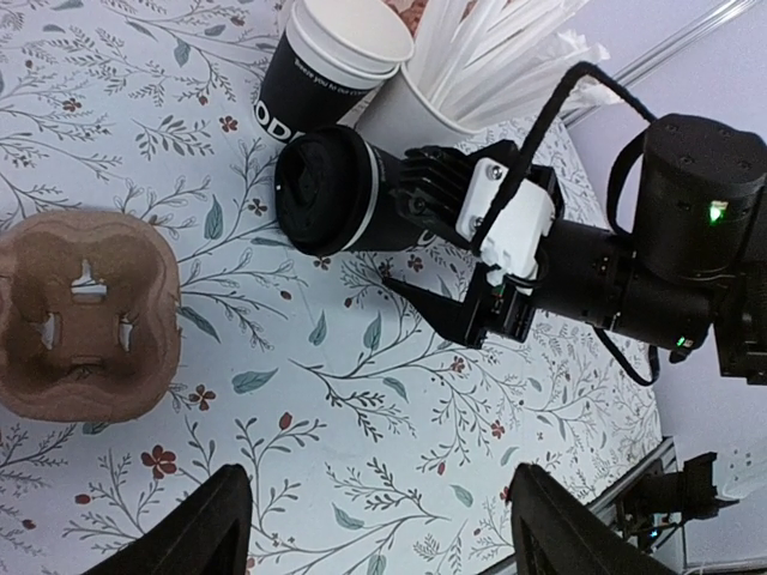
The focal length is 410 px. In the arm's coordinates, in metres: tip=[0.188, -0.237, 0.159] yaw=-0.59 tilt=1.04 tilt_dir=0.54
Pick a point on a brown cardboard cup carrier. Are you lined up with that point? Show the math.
Brown cardboard cup carrier: at (84, 312)
Going straight down, the gripper lands at: (223, 467)
Error right in the picture: about -0.095 m
Error up in the picture: about 0.071 m
Picture right, in the arm's axes = (cos(yaw), sin(yaw)) = (cos(-0.59), sin(-0.59)) = (0.831, -0.556)
Picture up, in the arm's axes = (-sin(yaw), cos(yaw)) = (0.556, 0.831)
Move = error right * picture right + error up * picture up = -0.095 * (0.831, -0.556) + 0.071 * (0.556, 0.831) = (-0.039, 0.112) m
New position = tip + move = (0.188, -0.237) + (-0.039, 0.112) = (0.149, -0.125) m
Distance to move = sqrt((-0.039)^2 + 0.112^2) = 0.119 m
Lined up (within 0.02 m)? 0.119 >= 0.02, so no
